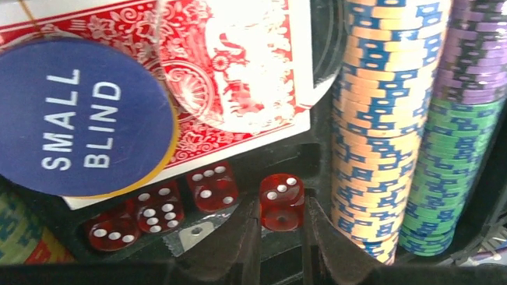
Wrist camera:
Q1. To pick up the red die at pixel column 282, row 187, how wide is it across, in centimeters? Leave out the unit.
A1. 1.8

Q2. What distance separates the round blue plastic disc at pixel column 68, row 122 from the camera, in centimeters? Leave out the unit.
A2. 8.7

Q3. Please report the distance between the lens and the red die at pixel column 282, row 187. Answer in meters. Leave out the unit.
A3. 0.140

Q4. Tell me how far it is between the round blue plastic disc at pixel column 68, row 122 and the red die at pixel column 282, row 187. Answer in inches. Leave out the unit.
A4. 3.1

